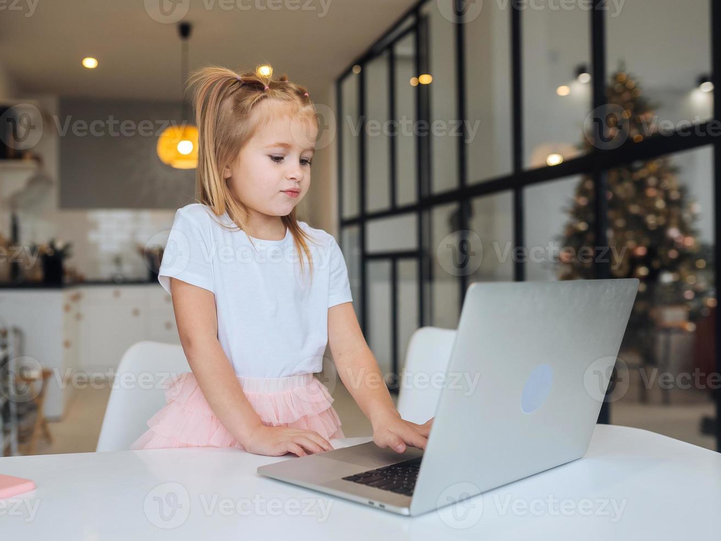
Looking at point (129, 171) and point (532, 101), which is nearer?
point (532, 101)

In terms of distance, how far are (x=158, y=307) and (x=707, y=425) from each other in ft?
14.9

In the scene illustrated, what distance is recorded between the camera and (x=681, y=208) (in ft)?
7.46

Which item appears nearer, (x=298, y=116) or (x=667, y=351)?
(x=298, y=116)

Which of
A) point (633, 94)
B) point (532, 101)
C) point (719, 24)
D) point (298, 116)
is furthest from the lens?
point (532, 101)

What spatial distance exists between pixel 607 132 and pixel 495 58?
3.19 ft

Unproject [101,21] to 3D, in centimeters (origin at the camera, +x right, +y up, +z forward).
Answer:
(-159, 153, 426)

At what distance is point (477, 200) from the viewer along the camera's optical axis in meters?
3.62

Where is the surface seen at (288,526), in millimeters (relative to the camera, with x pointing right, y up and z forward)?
(-60, -211, 574)

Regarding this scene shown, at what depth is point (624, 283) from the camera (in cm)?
75

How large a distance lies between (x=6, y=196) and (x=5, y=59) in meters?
1.04

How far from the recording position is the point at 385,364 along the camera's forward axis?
4.94 meters

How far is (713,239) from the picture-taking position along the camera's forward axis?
83.4 inches

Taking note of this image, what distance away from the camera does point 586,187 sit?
2736 millimetres

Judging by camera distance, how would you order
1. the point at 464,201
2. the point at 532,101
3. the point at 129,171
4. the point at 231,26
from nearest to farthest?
1. the point at 532,101
2. the point at 464,201
3. the point at 231,26
4. the point at 129,171

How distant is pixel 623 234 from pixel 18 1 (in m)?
3.51

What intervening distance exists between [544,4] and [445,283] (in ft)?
5.31

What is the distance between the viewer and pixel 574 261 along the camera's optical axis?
111 inches

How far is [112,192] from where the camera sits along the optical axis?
20.6 feet

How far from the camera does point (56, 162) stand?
6.17 metres

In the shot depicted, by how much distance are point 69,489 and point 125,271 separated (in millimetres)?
6082

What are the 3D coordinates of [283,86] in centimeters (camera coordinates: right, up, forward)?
(-12, 28, 106)

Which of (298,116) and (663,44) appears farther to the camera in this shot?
(663,44)
